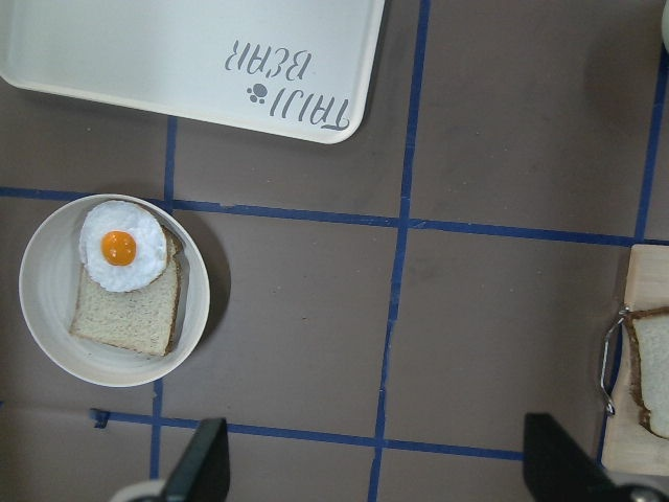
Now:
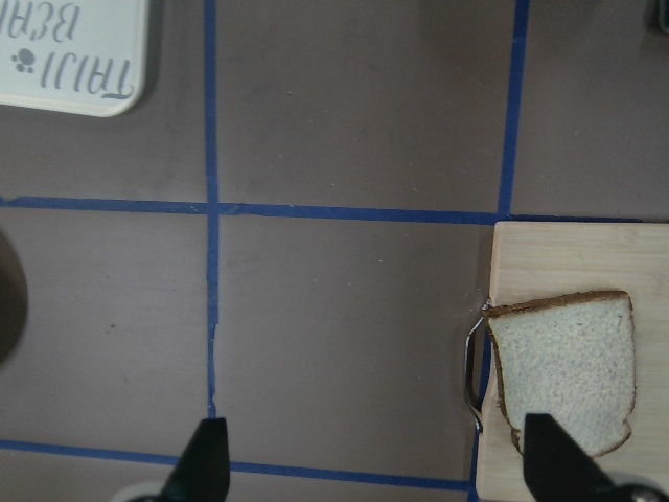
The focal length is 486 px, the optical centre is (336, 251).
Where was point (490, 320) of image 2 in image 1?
[634, 321]
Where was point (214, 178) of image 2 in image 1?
[408, 198]
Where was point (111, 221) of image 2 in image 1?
[314, 229]
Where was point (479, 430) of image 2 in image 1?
[611, 413]
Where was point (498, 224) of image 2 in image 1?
[635, 246]
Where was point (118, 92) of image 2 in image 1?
[336, 124]
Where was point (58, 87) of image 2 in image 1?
[284, 116]
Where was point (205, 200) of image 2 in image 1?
[397, 215]
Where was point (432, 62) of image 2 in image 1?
[591, 118]
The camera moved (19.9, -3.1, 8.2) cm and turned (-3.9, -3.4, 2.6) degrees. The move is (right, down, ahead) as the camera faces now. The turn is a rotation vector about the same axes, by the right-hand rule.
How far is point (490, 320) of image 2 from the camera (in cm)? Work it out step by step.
Match in image 1: (634, 321)
Lens distortion: small
Without the rotation = (634, 321) rotated by (3.9, 3.4, -2.6) degrees = (675, 275)
Shift in x = 675 - 490 = 185 px
Pixels from centre = 675 - 336 = 339 px
Depth = (focal length × move right - pixels from centre × move ahead) / shift = (486 × 19.9 - 339 × 8.2) / 185 = (9671.4 - 2779.8) / 185 = 6891.6 / 185 = 37.3 cm
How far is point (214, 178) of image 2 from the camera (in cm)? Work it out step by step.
Match in image 1: (408, 198)
Lens distortion: small
Without the rotation = (408, 198) rotated by (3.9, 3.4, -2.6) degrees = (435, 160)
Shift in x = 435 - 214 = 221 px
Pixels from centre = 435 - 336 = 99 px
Depth = (focal length × move right - pixels from centre × move ahead) / shift = (486 × 19.9 - 99 × 8.2) / 221 = (9671.4 - 811.8) / 221 = 8859.6 / 221 = 40.1 cm
